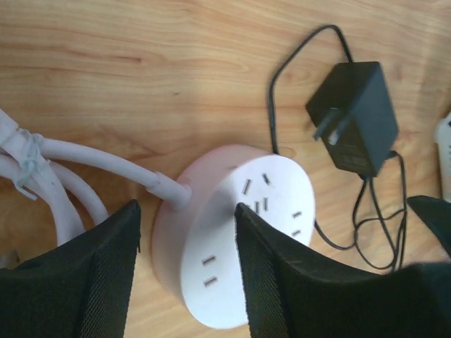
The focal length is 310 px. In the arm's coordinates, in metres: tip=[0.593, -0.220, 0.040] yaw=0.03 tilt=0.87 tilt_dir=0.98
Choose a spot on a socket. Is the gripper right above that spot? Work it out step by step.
Socket: at (239, 174)
Going straight down, the gripper lands at: (185, 206)
Gap right in the picture ≈ 0.023 m
Gap up in the picture ≈ 0.015 m
Picture right, in the arm's axes = (cos(yaw), sin(yaw)) = (cos(0.03), sin(0.03)) = (1.000, 0.030)
Picture up, in the arm's axes = (-sin(yaw), cos(yaw)) = (-0.030, 1.000)
Move = gap right × picture right + gap up × picture up = 0.023 × (1.000, 0.030) + 0.015 × (-0.030, 1.000) = (0.023, 0.016) m
New position = tip + move = (0.593, -0.220) + (0.023, 0.016) = (0.616, -0.204) m
Length of the move = √(0.023² + 0.016²) = 0.028 m
Lined up (within 0.02 m)? 0.028 ≥ 0.02, so no
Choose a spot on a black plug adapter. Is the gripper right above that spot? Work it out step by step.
Black plug adapter: at (350, 110)
Going straight down, the gripper lands at: (185, 206)
Gap right in the picture ≈ 0.108 m
Gap up in the picture ≈ 0.047 m
Picture right, in the arm's axes = (cos(yaw), sin(yaw)) = (cos(0.03), sin(0.03)) = (1.000, 0.030)
Picture up, in the arm's axes = (-sin(yaw), cos(yaw)) = (-0.030, 1.000)
Move = gap right × picture right + gap up × picture up = 0.108 × (1.000, 0.030) + 0.047 × (-0.030, 1.000) = (0.107, 0.050) m
New position = tip + move = (0.593, -0.220) + (0.107, 0.050) = (0.700, -0.170) m
Length of the move = √(0.107² + 0.050²) = 0.118 m
Lined up (within 0.02 m)? 0.118 ≥ 0.02, so no
